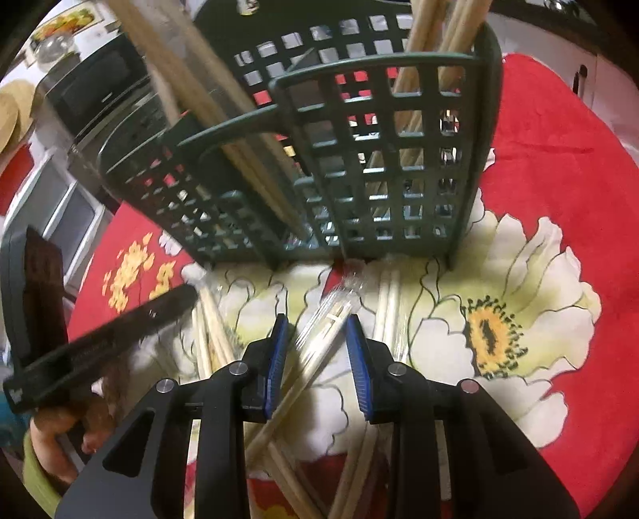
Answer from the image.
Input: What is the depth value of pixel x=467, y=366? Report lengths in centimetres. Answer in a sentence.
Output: In this image, the depth of pixel x=467, y=366 is roughly 8.9 cm.
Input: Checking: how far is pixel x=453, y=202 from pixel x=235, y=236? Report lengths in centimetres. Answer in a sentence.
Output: Pixel x=235, y=236 lies at a distance from pixel x=453, y=202 of about 11.3 cm.
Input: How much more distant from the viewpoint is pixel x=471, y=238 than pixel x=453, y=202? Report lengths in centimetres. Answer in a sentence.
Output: In this image, pixel x=471, y=238 is behind pixel x=453, y=202 by roughly 3.1 cm.
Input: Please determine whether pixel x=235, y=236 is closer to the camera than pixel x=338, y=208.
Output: No.
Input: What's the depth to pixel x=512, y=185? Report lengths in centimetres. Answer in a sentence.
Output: Pixel x=512, y=185 appears at a camera distance of 12.0 cm.
